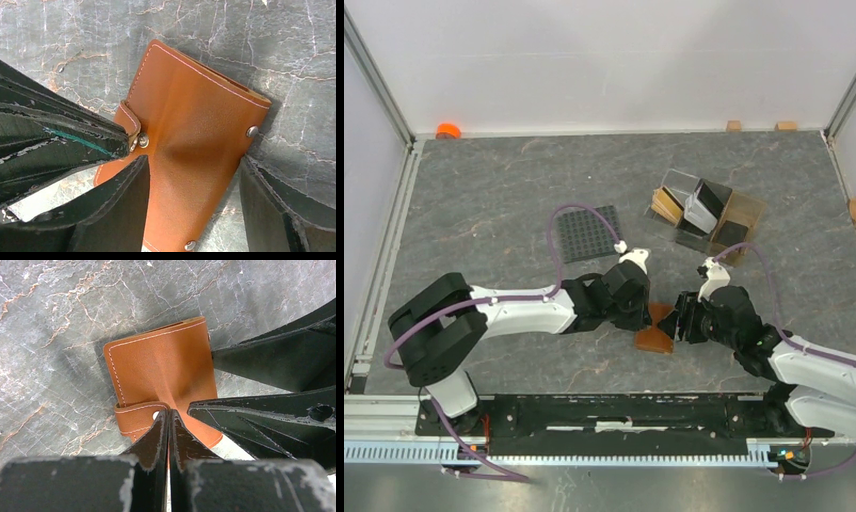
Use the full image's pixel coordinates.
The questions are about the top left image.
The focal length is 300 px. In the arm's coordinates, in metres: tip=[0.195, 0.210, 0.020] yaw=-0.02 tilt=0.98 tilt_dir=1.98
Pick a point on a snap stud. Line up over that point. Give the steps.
Snap stud: at (143, 141)
Spot straight below the gripper: (196, 160)
Offset right in the picture ≈ -0.032 m
Offset up in the picture ≈ 0.008 m
Picture right, in the arm's axes = (cos(yaw), sin(yaw)) = (cos(-0.02), sin(-0.02)) = (1.000, -0.020)
Picture up, in the arm's axes = (-sin(yaw), cos(yaw)) = (0.020, 1.000)
Move = offset right * picture right + offset up * picture up = -0.032 * (1.000, -0.020) + 0.008 * (0.020, 1.000) = (-0.032, 0.009) m
Goal = tip + move = (0.195, 0.210) + (-0.032, 0.009) = (0.163, 0.219) m
Distance to move = sqrt((-0.032)^2 + 0.009^2) = 0.033 m
Lined up before moving (within 0.02 m)? 0.033 >= 0.02, so no
